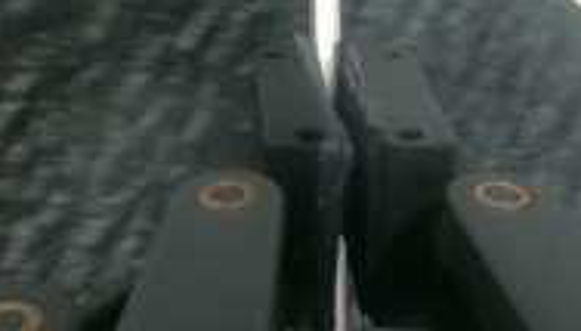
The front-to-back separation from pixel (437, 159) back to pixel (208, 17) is 4.1 cm.
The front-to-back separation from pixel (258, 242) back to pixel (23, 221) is 5.2 cm.
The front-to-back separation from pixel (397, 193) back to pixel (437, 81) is 4.6 cm.
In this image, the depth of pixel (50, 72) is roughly 12.2 cm.
